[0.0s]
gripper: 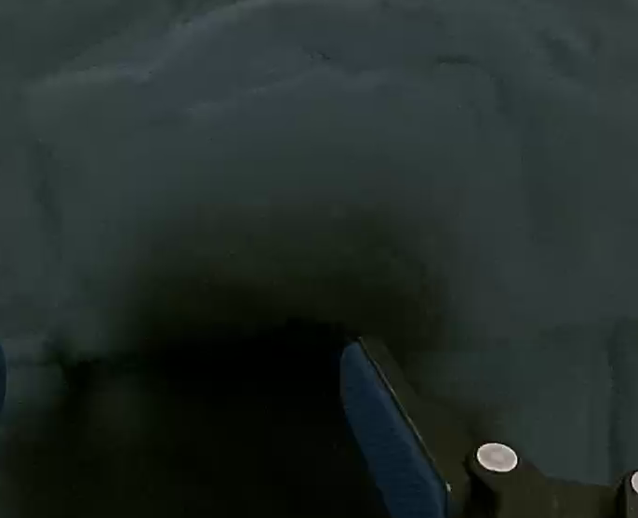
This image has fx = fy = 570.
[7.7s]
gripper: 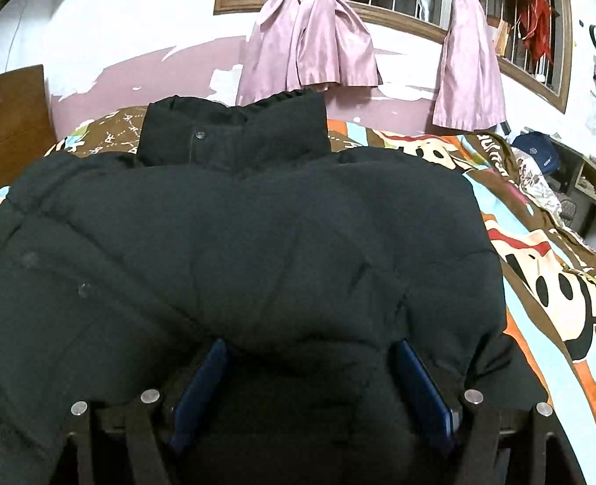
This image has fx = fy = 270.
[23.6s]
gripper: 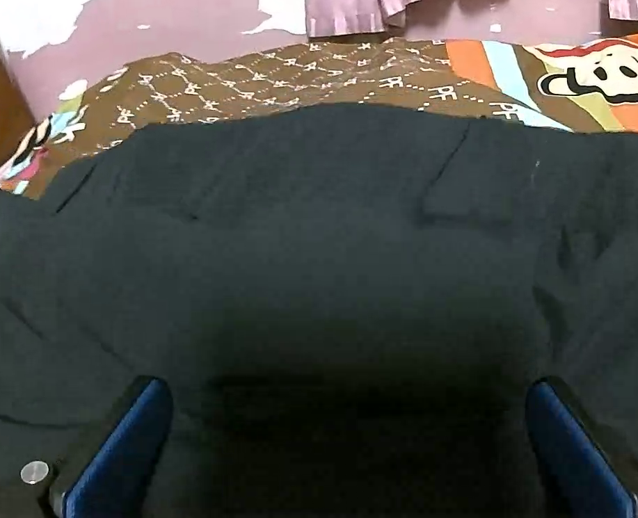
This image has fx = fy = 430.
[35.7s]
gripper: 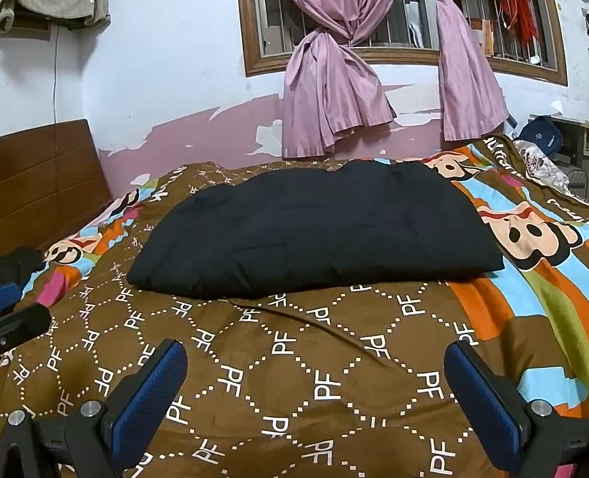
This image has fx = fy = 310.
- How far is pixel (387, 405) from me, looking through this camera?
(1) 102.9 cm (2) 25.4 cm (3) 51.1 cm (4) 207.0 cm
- 2
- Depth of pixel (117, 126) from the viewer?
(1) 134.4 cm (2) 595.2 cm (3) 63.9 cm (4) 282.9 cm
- 1
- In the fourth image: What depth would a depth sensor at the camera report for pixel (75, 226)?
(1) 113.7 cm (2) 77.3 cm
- 1
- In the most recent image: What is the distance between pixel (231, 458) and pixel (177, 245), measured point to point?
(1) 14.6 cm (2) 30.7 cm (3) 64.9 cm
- 2
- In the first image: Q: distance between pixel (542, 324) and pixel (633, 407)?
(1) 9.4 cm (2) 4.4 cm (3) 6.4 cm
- 2
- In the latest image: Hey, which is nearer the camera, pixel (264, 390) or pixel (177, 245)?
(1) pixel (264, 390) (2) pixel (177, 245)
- 1
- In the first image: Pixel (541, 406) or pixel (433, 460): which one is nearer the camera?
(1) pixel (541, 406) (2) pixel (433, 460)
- 2
